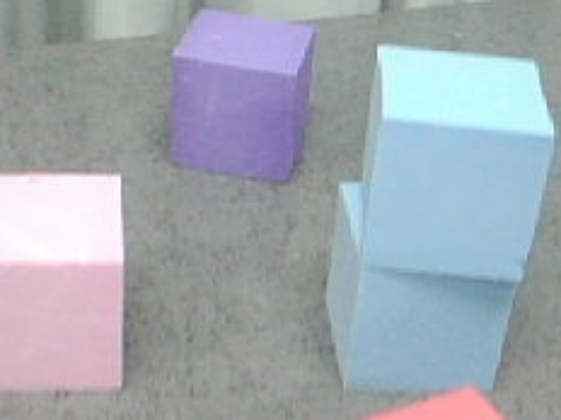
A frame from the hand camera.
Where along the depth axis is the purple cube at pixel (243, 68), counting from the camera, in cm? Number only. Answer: 55.1
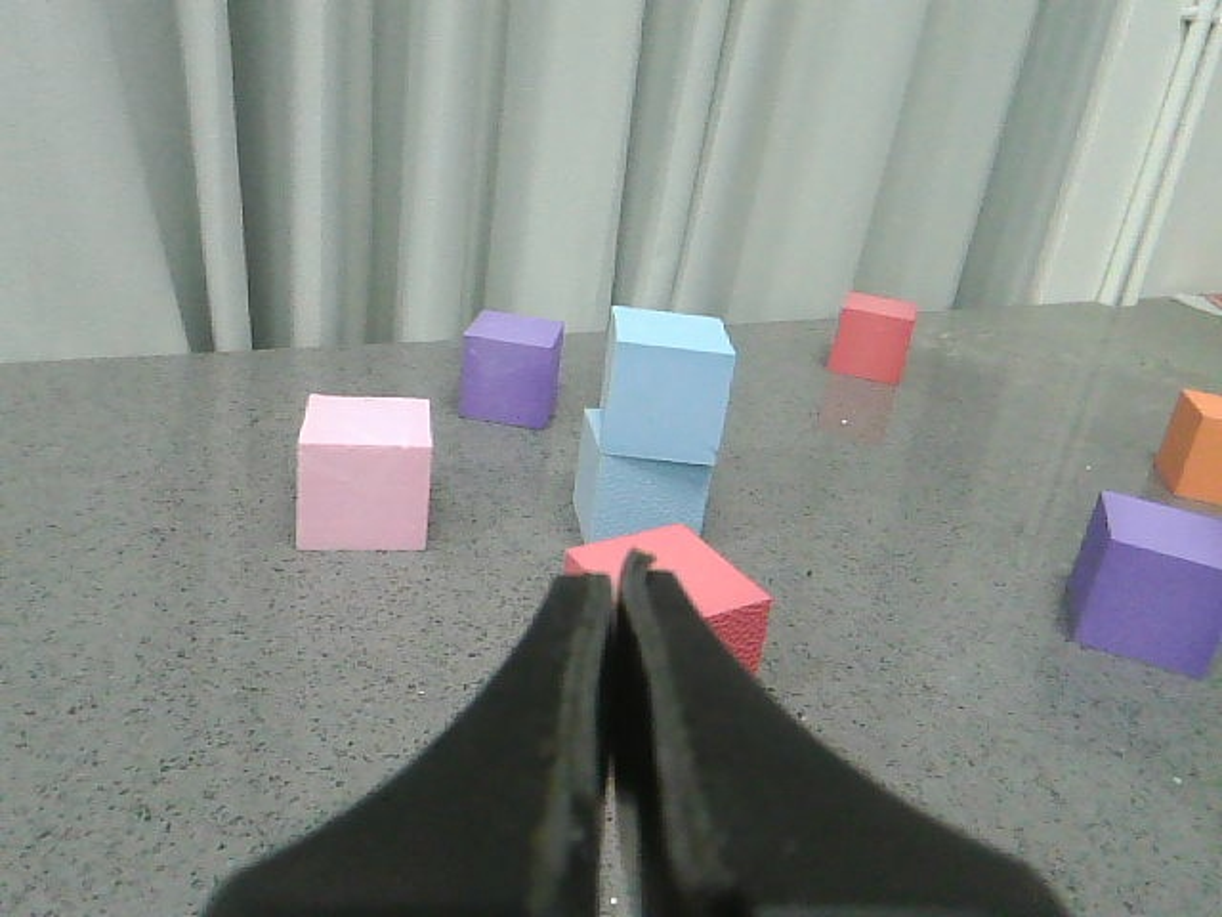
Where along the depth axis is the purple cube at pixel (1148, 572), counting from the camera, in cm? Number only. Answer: 45.2
